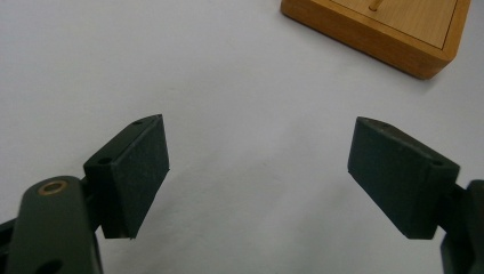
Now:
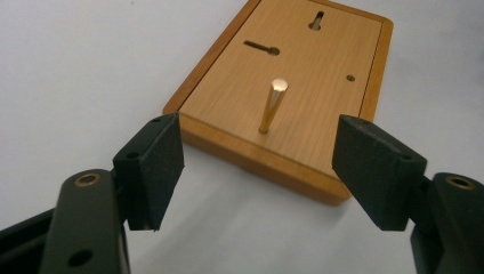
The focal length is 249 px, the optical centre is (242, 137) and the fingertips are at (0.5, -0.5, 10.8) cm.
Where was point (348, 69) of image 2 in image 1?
out of view
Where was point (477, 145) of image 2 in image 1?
out of view
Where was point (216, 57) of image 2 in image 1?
out of view
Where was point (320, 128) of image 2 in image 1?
[420, 14]
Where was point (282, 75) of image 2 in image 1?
out of view
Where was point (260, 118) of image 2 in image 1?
[370, 0]
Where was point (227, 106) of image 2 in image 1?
out of view
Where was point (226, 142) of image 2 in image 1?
[344, 12]
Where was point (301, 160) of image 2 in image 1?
[407, 31]
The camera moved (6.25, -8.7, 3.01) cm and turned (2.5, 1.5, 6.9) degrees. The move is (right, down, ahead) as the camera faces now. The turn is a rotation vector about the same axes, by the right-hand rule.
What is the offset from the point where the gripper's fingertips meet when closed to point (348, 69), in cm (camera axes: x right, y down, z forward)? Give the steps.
In image 1: out of view, so can't triangulate
Estimated depth ~ 17.6 cm
Right of the camera = (x - centre x) * depth / focal length = (348 - 242) * 17.6 / 249 = 7.5 cm
Down from the camera = (y - centre y) * depth / focal length = (69 - 137) * 17.6 / 249 = -4.8 cm
From the fingertips = (right, down, depth) - fingertips = (7.5, -4.8, 17.6) - (0.5, -0.5, 10.8) = (7.0, -4.3, 6.8) cm
Between the fingers? no
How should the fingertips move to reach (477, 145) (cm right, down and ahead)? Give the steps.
In image 1: out of view, so can't triangulate
Estimated depth ~ 17.5 cm
Right of the camera ~ 16.7 cm
Down from the camera ~ 0.6 cm
From the fingertips = (right, down, depth) - fingertips = (16.7, 0.6, 17.5) - (0.5, -0.5, 10.8) = (16.2, 1.1, 6.7) cm
Between the fingers? no
